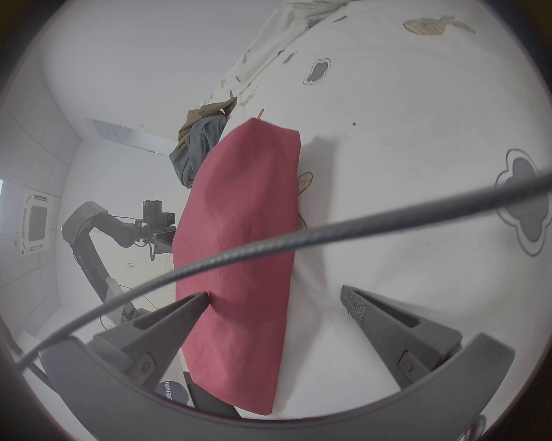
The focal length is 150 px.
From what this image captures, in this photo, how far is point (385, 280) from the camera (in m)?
0.063

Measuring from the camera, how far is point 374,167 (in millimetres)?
78

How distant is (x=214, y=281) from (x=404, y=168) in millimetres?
132

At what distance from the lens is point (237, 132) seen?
8.7cm

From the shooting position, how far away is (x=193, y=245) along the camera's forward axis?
103mm

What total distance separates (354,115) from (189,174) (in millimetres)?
612

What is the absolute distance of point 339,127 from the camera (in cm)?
10.2

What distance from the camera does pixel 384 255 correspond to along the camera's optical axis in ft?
0.217

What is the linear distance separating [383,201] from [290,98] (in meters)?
0.195

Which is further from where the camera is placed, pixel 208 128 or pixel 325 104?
pixel 208 128

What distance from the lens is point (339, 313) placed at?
0.077 m

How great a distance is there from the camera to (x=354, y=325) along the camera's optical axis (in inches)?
2.66

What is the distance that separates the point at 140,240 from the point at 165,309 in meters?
0.454

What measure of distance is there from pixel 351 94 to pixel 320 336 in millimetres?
189

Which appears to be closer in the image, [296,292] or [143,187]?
[296,292]

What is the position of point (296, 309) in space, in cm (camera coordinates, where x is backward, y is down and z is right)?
(-10.2, 6.6, 1.6)

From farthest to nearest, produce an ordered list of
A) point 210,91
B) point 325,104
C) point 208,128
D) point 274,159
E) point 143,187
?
1. point 143,187
2. point 210,91
3. point 208,128
4. point 325,104
5. point 274,159

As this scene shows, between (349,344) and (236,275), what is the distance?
0.256 ft

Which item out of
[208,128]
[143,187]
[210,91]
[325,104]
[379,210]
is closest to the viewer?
[379,210]

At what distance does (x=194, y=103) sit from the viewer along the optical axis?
3.493ft

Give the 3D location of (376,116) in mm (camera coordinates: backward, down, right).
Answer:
(-77, -73, 70)

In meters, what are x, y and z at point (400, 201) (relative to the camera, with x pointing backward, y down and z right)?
(-0.064, -0.010, 0.065)

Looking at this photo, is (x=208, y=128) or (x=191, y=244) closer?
(x=191, y=244)
